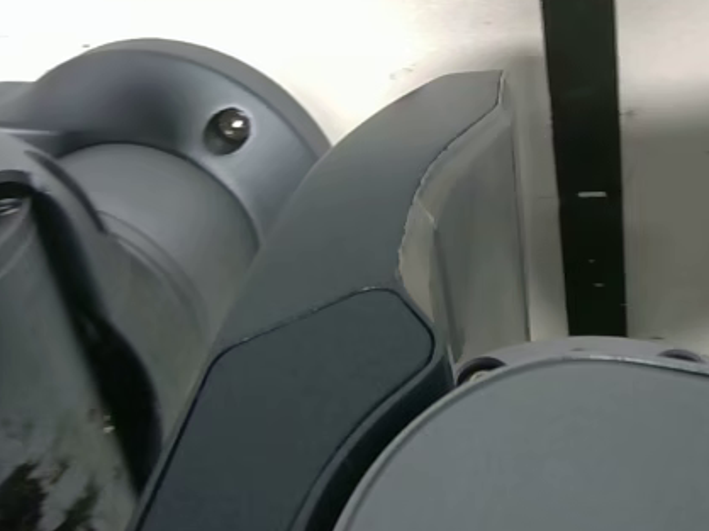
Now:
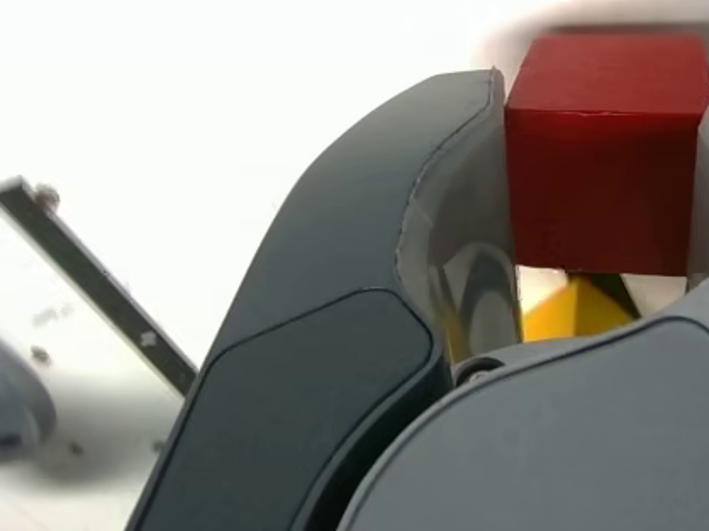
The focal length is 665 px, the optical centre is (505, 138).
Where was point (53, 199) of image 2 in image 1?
out of view
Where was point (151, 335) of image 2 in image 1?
[601, 191]
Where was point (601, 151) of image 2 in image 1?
out of view
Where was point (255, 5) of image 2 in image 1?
out of view
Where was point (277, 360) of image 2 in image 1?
on the gripper
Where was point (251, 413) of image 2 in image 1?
on the gripper
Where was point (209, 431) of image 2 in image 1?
on the gripper
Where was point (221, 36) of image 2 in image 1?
out of view
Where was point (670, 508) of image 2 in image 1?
on the gripper
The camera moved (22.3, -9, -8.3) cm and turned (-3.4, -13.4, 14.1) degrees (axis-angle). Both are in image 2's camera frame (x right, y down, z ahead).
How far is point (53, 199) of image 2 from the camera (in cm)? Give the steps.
In image 1: out of view, so can't triangulate
Depth ≈ 24.1 cm
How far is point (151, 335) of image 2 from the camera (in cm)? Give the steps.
In image 1: (601, 191)
Lens distortion: small
Without the rotation = (601, 191) rotated by (3.4, 13.4, -14.1) degrees = (773, 107)
Disparity in x = 773 − 151 = 622 px
Pixels from centre = 773 − 505 = 268 px
Depth = (focal length × move right − pixels from centre × move ahead) / disparity = (665 × 22.3 − 268 × (-8.3)) / 622 = (14829.5 − (-2224.4)) / 622 = 17053.9 / 622 = 27.4 cm
